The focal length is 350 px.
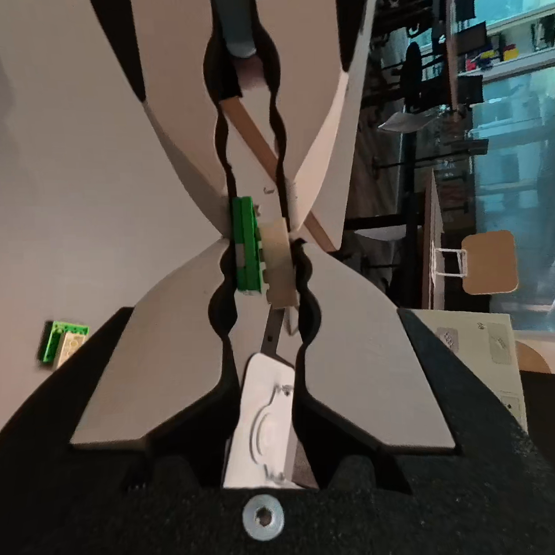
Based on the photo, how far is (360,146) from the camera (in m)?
3.437

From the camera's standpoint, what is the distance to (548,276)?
3708 millimetres

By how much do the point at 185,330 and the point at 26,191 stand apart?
0.886 ft

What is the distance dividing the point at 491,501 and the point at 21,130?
1.152 feet

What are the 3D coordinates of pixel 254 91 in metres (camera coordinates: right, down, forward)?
(-0.036, -0.274, 0.510)

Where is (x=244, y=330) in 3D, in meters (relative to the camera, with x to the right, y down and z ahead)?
(-0.052, 0.076, 0.525)

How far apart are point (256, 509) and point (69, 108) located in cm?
35.9

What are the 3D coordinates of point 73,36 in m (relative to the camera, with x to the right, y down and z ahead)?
(-0.184, -0.217, 0.306)

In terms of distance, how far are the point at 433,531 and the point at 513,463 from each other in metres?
0.023

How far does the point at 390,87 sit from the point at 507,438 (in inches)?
189.30

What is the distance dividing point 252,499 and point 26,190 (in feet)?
1.024

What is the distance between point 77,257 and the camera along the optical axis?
0.308 metres

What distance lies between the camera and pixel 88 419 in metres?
0.065

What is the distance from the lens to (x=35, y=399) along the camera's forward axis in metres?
0.068

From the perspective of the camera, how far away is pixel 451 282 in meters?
2.778

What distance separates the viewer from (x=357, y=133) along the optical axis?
3.360m

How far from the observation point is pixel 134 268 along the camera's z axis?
36.0cm

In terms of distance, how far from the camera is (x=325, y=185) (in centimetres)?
74.4
